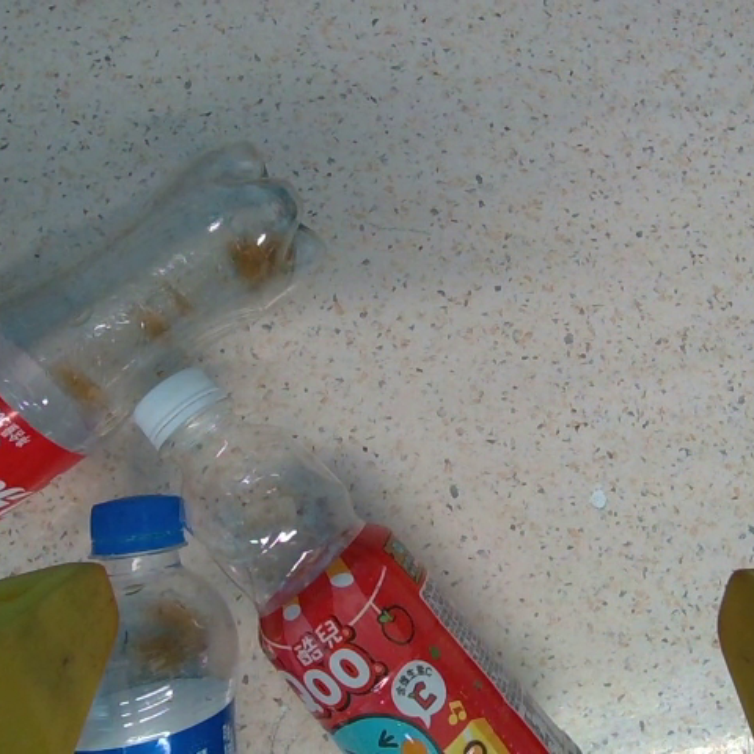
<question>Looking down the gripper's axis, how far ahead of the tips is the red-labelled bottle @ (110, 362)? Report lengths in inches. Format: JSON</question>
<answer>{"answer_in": 4.7}</answer>
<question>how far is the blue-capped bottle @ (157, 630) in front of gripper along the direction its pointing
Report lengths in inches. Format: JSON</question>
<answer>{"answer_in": 2.7}</answer>
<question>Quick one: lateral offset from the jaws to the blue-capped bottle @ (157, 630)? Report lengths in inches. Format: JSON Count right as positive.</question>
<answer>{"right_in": -3.3}</answer>
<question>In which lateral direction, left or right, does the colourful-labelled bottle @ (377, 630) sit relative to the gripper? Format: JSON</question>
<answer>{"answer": "left"}</answer>
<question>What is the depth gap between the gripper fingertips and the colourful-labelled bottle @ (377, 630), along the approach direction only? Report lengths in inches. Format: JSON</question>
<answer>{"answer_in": 2.6}</answer>
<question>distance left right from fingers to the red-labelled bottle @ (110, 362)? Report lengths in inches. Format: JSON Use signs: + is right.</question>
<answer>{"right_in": -4.2}</answer>
